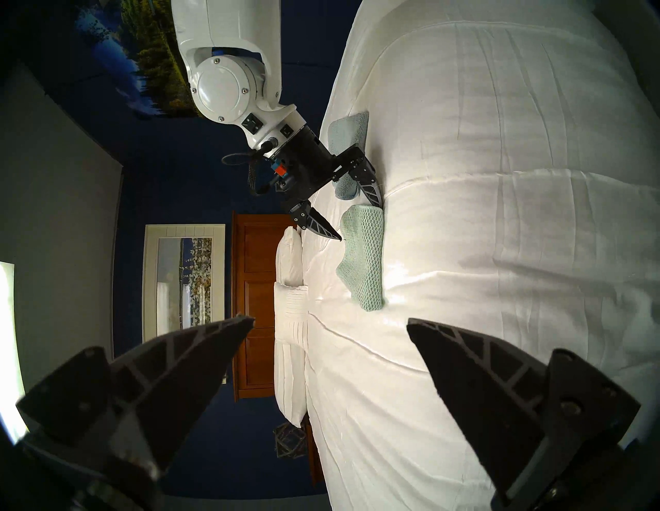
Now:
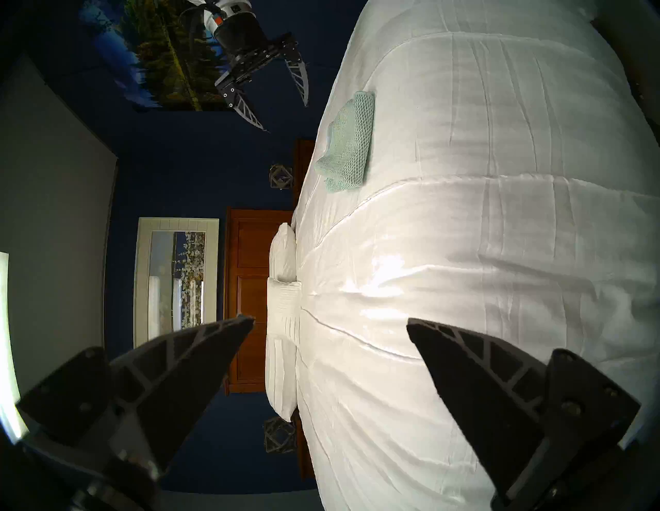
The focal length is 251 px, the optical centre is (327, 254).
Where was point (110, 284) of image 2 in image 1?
[118, 292]
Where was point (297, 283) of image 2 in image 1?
[304, 287]
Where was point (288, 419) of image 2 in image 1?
[298, 425]
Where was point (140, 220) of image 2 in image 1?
[147, 227]
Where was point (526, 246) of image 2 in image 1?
[545, 248]
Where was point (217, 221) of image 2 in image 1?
[223, 226]
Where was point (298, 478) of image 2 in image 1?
[310, 483]
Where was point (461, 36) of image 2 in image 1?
[465, 25]
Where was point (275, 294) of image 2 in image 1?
[282, 298]
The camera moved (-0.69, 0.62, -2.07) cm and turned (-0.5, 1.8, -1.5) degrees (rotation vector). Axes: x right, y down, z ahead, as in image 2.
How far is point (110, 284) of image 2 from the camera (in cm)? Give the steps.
In image 1: (118, 292)
Lens distortion: too large to triangulate
Depth ≈ 200.8 cm
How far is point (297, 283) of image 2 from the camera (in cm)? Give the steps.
In image 1: (304, 287)
Lens distortion: small
Without the rotation = (304, 287) rotated by (0.5, -1.8, 1.5) degrees = (295, 284)
Parallax in x = 295 - 297 = -2 px, too small to triangulate
Depth ≈ 141.8 cm
